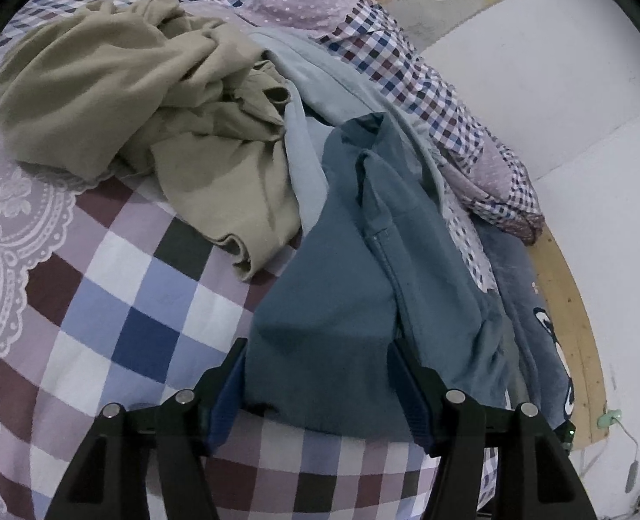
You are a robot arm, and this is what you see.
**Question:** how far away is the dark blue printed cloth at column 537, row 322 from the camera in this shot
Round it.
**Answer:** roughly 0.72m

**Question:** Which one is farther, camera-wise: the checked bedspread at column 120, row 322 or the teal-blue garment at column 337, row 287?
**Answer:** the teal-blue garment

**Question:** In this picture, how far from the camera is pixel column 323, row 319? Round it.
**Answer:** roughly 0.13m

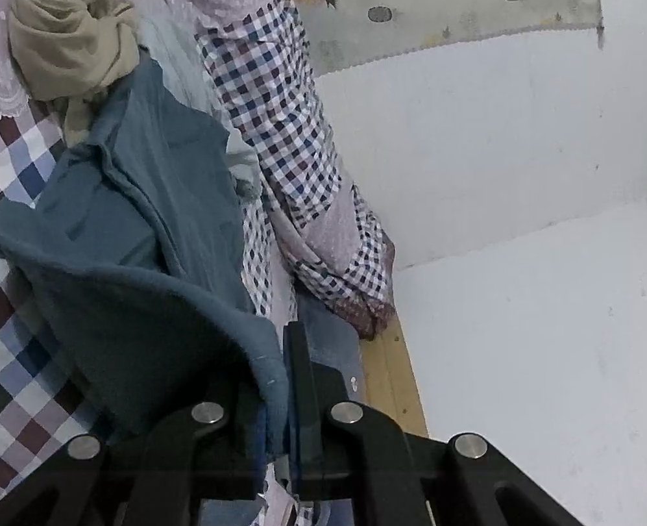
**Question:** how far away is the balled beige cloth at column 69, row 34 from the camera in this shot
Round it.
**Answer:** roughly 0.23m

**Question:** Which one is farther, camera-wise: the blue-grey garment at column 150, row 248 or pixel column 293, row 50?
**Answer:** pixel column 293, row 50

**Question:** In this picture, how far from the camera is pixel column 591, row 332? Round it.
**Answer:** roughly 1.50m

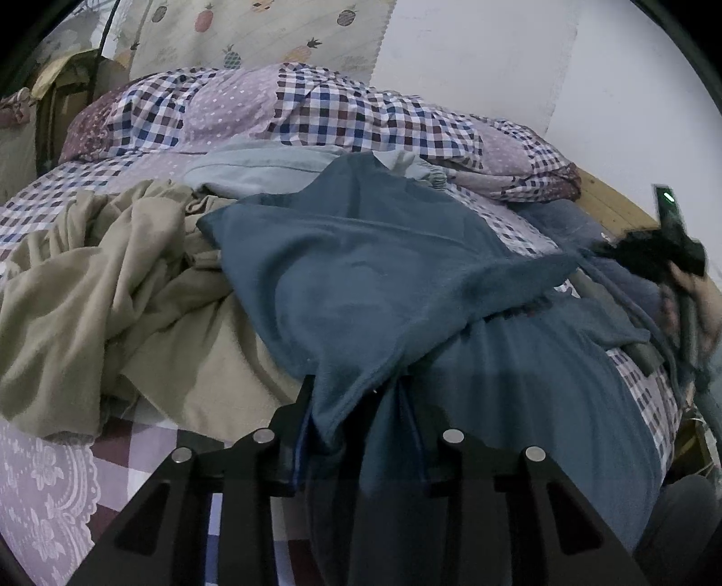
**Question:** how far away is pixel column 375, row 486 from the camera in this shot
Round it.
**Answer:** roughly 0.10m

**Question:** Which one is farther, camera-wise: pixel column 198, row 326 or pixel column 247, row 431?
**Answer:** pixel column 198, row 326

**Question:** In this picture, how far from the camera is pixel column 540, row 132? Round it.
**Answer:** roughly 1.10m

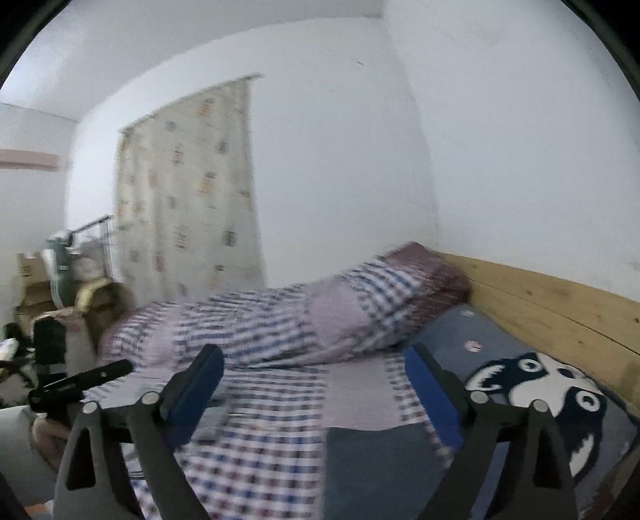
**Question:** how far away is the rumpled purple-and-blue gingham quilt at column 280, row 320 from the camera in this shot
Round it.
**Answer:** roughly 1.01m

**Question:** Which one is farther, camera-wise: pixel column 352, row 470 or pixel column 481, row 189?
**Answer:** pixel column 481, row 189

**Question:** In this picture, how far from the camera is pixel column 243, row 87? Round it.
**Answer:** roughly 1.24m

